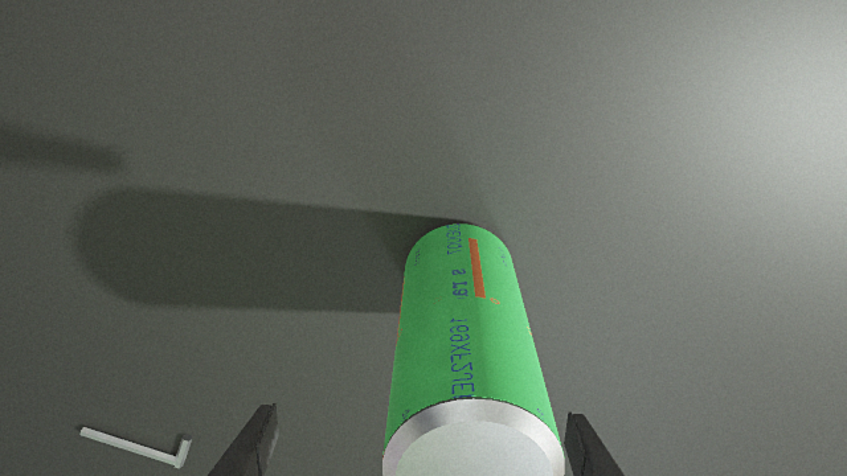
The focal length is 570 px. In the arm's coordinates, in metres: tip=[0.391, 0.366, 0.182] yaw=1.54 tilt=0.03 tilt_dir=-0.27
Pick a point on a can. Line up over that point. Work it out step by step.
Can: at (466, 366)
Where the gripper would land: (430, 204)
Offset right in the picture ~ 0.012 m
Offset up in the picture ~ -0.008 m
Picture right, in the arm's axes = (cos(yaw), sin(yaw)) = (cos(1.54), sin(1.54)) = (0.031, 1.000)
Picture up, in the arm's axes = (-sin(yaw), cos(yaw)) = (-1.000, 0.031)
Move = offset right * picture right + offset up * picture up = 0.012 * (0.031, 1.000) + (-0.008) * (-1.000, 0.031) = (0.008, 0.012) m
Goal = tip + move = (0.391, 0.366) + (0.008, 0.012) = (0.399, 0.378) m
Length of the move = sqrt(0.008**2 + 0.012**2) = 0.014 m
Lined up already (within 0.02 m)? 0.014 < 0.02, so yes
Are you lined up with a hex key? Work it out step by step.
Hex key: at (140, 447)
Where the gripper would land: (430, 204)
Offset right in the picture ~ -0.164 m
Offset up in the picture ~ -0.155 m
Picture right, in the arm's axes = (cos(yaw), sin(yaw)) = (cos(1.54), sin(1.54)) = (0.031, 1.000)
Picture up, in the arm's axes = (-sin(yaw), cos(yaw)) = (-1.000, 0.031)
Move = offset right * picture right + offset up * picture up = -0.164 * (0.031, 1.000) + (-0.155) * (-1.000, 0.031) = (0.150, -0.169) m
Goal = tip + move = (0.391, 0.366) + (0.150, -0.169) = (0.541, 0.197) m
Length of the move = sqrt(0.150**2 + (-0.169)**2) = 0.226 m
Lined up (within 0.02 m)? 0.226 >= 0.02, so no
